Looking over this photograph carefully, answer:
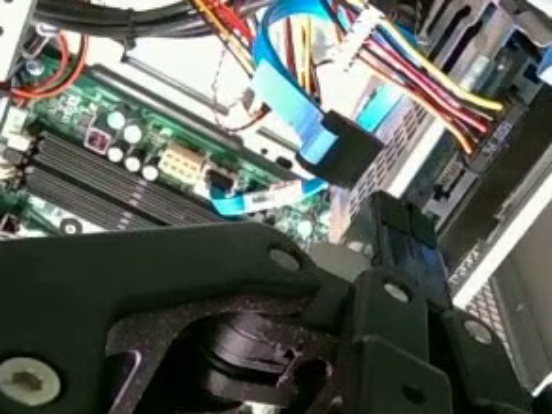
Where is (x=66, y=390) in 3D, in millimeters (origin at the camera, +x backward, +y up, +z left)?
(-73, -18, 20)

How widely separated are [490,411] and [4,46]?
16.6 centimetres

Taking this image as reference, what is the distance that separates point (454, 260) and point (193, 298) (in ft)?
0.515

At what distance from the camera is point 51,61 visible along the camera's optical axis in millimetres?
364

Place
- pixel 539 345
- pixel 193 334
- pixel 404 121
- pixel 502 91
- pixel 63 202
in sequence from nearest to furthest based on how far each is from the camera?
pixel 193 334, pixel 502 91, pixel 404 121, pixel 539 345, pixel 63 202

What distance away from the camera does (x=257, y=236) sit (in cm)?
11.8

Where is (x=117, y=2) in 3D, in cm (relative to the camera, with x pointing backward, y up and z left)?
(-35.8, 9.2, 7.1)

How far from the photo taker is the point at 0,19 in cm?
20.9

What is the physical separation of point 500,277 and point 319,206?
0.322 feet

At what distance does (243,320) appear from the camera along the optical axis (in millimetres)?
110

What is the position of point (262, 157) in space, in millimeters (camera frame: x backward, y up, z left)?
(-384, 24, 6)

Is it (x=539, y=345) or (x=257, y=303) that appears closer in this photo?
(x=257, y=303)

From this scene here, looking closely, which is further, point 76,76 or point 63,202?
point 63,202

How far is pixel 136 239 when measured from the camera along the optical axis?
0.102 m

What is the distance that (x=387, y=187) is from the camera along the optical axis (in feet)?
0.797

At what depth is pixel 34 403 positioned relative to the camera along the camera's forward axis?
70 mm

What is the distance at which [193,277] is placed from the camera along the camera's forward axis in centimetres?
10.0

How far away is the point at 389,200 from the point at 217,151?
226 millimetres

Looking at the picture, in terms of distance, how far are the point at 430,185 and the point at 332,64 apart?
141 mm

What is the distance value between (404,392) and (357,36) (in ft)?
0.431

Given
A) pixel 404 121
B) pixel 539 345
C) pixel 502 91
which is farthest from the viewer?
pixel 539 345

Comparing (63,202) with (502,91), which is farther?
(63,202)

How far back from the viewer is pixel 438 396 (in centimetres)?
9.3
